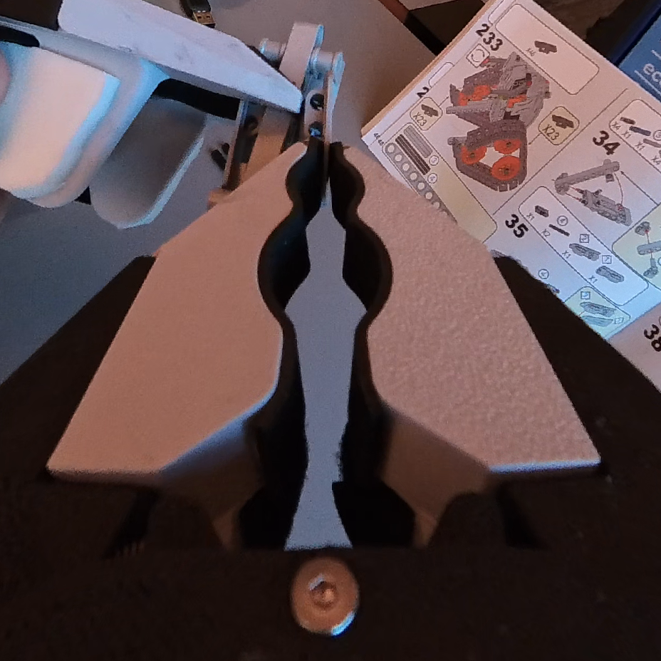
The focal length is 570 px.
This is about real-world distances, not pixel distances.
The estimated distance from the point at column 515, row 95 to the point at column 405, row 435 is 27.6cm.
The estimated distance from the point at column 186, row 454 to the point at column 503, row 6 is 32.3cm.
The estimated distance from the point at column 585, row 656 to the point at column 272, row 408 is 3.9cm.
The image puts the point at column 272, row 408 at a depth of 7.6cm.
